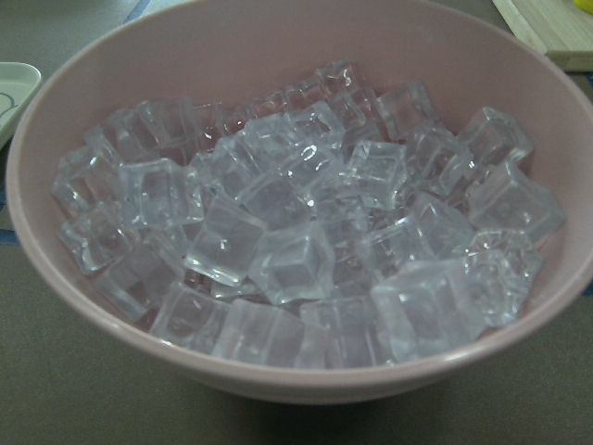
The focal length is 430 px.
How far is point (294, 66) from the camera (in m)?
0.22
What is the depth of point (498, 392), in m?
0.19
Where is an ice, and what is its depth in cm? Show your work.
Position in the image: (291, 268)
Opposite edges: (249, 268), (334, 258)
Size in the image = sqrt((334 - 249)^2 + (268 - 258)^2) = 86 px
True size ≈ 3.2 cm
Depth = focal length * true size / size in the image = 430 * 3.2 / 86 = 16.0 cm
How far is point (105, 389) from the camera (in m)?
0.19
